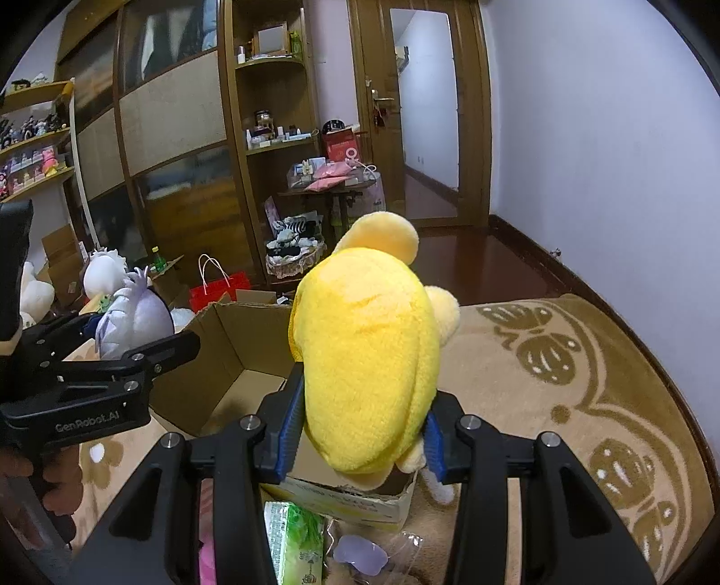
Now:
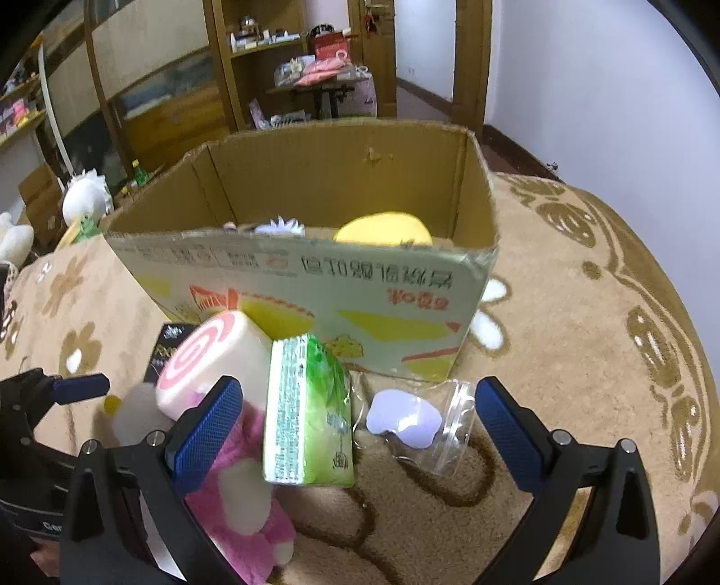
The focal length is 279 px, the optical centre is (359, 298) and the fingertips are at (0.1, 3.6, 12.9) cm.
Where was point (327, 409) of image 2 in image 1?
[300, 550]
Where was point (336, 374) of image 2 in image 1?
[310, 526]
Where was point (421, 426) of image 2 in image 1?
[372, 562]
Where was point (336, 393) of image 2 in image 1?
[309, 538]
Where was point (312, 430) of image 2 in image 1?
[288, 563]
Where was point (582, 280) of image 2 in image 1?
[547, 428]
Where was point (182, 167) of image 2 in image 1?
[191, 324]
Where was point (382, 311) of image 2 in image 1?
[337, 505]
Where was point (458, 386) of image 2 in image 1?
[407, 535]
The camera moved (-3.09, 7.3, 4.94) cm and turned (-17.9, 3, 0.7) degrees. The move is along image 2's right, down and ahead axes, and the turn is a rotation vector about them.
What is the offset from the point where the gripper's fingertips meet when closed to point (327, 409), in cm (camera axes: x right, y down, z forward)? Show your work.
Match in image 1: (300, 550)
Lens distortion: too large to triangulate
Estimated depth ≈ 12.2 cm
Right of the camera ≈ -1.5 cm
Down from the camera ≈ 5.2 cm
From the fingertips = (right, down, depth) − fingertips = (-1.5, 5.2, 12.2) − (0.1, 3.6, 12.9) = (-1.6, 1.6, -0.7) cm
Between the fingers? maybe
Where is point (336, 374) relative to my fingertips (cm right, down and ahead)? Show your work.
Match in image 1: (310, 526)
Lens distortion: too large to triangulate
Estimated depth ≈ 14.7 cm
Right of the camera = (x − centre x) × depth ÷ focal length = (336 − 359) × 14.7 ÷ 279 = -1.2 cm
Down from the camera = (y − centre y) × depth ÷ focal length = (374 − 298) × 14.7 ÷ 279 = 4.0 cm
From the fingertips = (right, down, depth) − fingertips = (-1.2, 4.0, 14.7) − (0.1, 3.6, 12.9) = (-1.3, 0.4, 1.8) cm
Between the fingers? no
